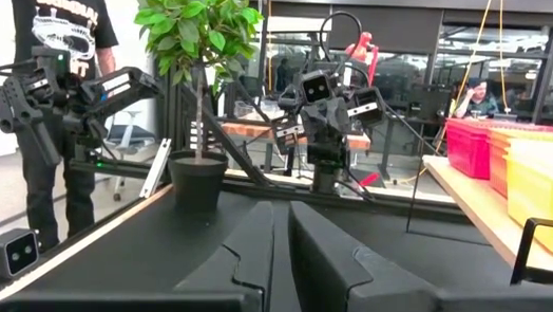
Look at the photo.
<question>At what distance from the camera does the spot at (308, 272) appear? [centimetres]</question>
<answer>8.4 cm</answer>
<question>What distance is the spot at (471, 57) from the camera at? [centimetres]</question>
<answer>392.0 cm</answer>
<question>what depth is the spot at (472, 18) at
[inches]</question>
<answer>153.0 in</answer>
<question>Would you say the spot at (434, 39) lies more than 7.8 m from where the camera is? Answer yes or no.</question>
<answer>No</answer>
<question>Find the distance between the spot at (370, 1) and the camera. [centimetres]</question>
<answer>392.9 cm</answer>
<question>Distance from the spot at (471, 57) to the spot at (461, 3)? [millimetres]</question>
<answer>585 mm</answer>
